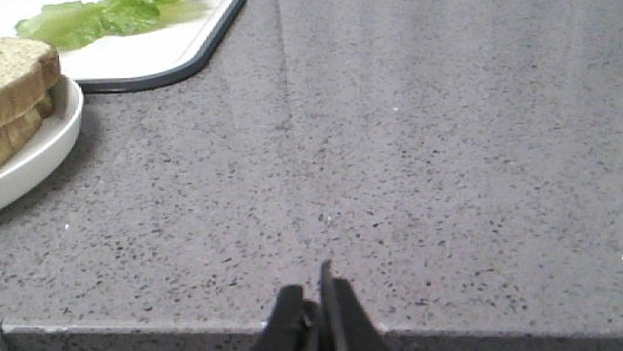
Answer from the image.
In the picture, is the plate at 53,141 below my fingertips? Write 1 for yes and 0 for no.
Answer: 0.
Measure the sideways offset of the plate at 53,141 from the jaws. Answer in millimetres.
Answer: For the plate at 53,141: 125 millimetres to the left.
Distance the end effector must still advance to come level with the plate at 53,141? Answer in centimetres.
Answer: About 17 centimetres.
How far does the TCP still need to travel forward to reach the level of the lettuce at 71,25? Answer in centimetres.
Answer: The lettuce at 71,25 is 35 centimetres ahead.
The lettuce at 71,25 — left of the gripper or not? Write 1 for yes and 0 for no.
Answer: 1
